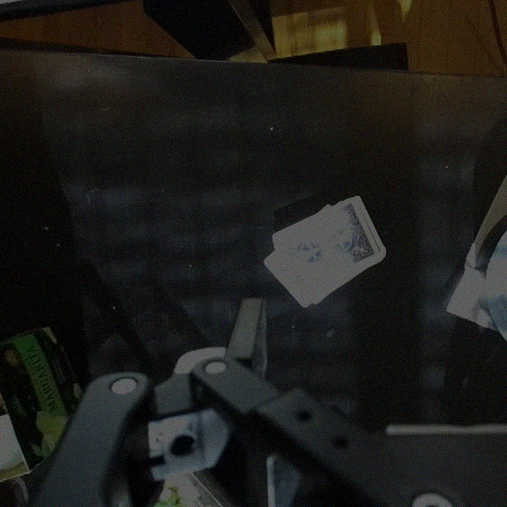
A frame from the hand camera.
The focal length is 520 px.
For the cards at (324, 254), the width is 7.8 cm.
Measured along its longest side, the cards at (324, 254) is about 11.1 cm.
